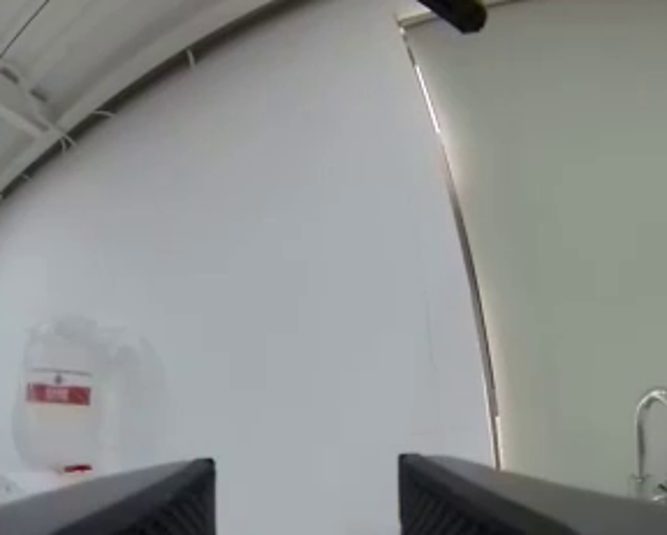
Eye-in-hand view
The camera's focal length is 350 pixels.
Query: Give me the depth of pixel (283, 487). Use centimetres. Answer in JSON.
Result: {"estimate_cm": 71.0}
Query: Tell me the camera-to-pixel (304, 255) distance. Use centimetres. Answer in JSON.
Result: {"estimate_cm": 93.1}
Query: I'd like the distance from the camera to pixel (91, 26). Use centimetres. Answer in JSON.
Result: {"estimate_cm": 145.8}
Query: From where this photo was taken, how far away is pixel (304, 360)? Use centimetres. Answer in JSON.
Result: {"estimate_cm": 81.6}
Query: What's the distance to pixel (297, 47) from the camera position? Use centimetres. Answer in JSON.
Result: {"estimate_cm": 134.0}
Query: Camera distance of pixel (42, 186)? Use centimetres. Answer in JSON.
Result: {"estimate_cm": 203.5}
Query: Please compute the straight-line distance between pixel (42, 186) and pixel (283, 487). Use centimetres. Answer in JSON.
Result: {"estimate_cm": 265.0}
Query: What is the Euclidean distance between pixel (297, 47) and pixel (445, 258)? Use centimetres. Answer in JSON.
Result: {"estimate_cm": 113.2}
